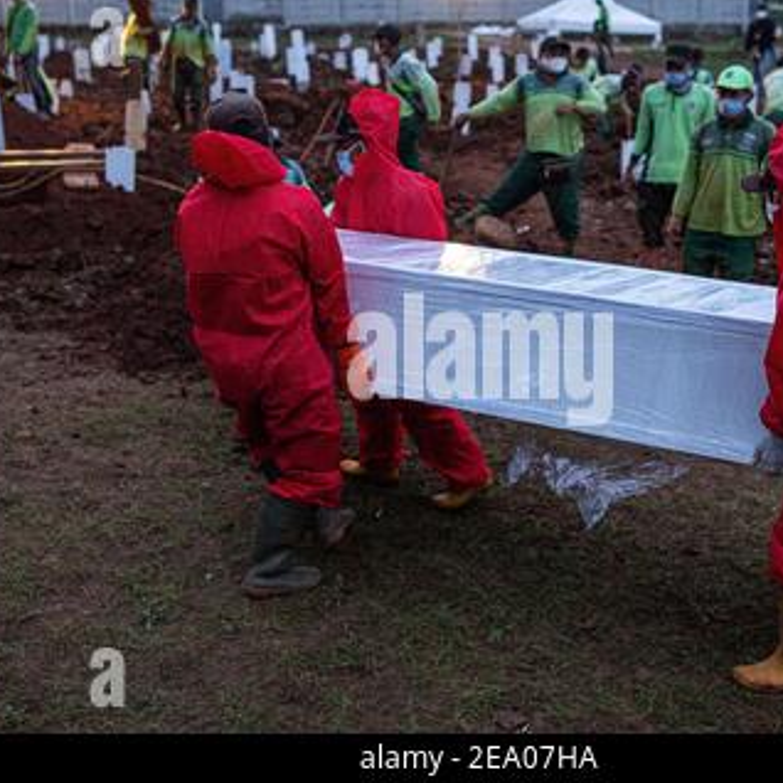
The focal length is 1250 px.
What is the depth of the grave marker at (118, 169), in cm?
1056.2
